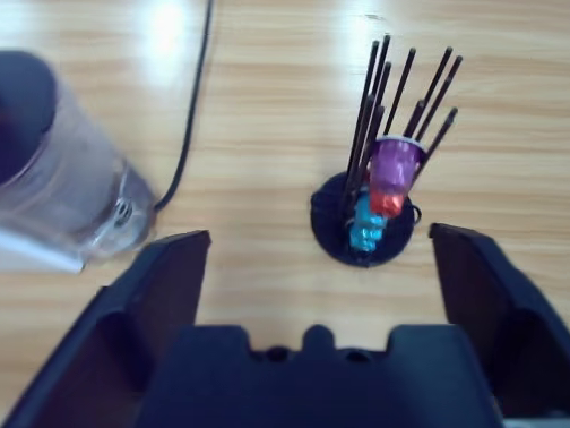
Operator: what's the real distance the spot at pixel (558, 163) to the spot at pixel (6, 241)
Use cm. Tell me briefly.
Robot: Approximately 53.6 cm.
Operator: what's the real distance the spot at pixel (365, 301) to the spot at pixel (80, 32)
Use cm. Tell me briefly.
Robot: Approximately 48.8 cm.
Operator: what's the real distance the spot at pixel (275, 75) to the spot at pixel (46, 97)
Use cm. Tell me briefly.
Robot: Approximately 26.6 cm.
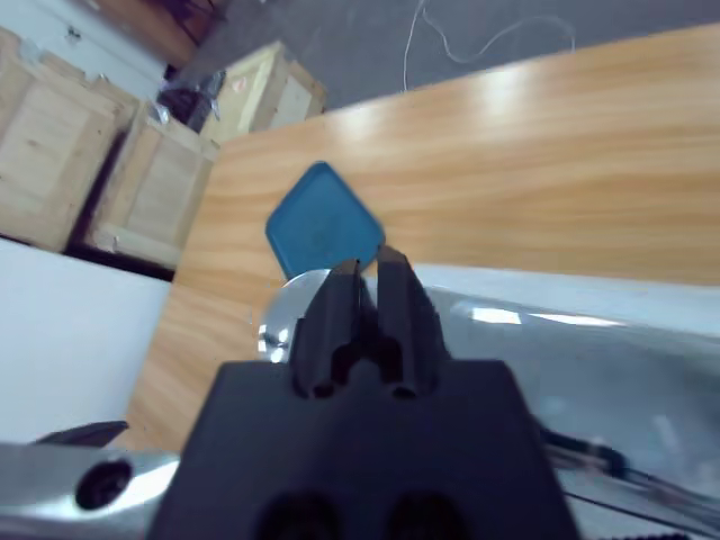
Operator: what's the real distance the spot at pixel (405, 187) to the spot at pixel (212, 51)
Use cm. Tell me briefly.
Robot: Approximately 388.8 cm.
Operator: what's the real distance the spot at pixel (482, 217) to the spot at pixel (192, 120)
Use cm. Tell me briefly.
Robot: Approximately 115.6 cm.
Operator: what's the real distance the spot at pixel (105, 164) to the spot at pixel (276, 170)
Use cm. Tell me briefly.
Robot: Approximately 46.1 cm.
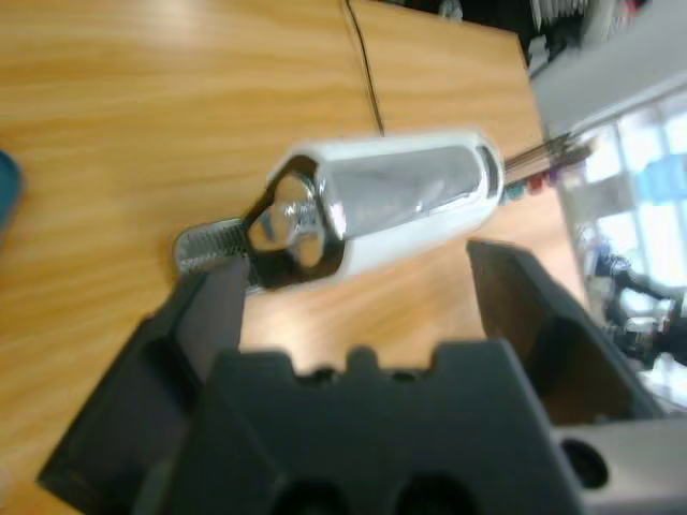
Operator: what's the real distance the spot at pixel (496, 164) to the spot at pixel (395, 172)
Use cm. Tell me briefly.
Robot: Approximately 12.9 cm.
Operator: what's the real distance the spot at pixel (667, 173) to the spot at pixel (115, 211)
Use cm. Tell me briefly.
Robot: Approximately 270.5 cm.
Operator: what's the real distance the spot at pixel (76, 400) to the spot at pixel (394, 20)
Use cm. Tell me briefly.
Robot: Approximately 71.8 cm.
